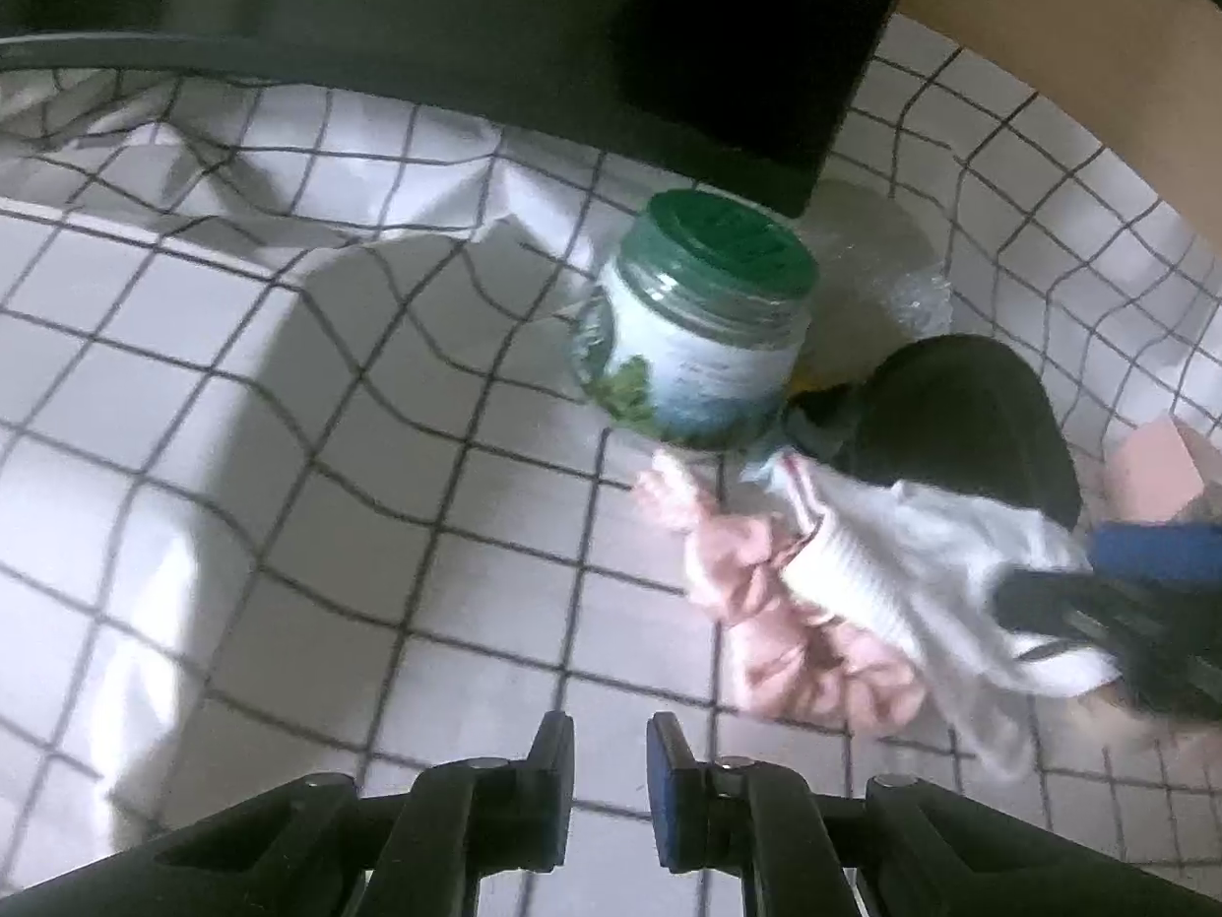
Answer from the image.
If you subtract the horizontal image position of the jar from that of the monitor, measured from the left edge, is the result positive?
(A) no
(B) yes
A
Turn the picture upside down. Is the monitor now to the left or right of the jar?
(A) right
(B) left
A
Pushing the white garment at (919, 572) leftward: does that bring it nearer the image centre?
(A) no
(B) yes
B
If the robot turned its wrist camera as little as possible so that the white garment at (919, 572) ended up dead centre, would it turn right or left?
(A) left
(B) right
B
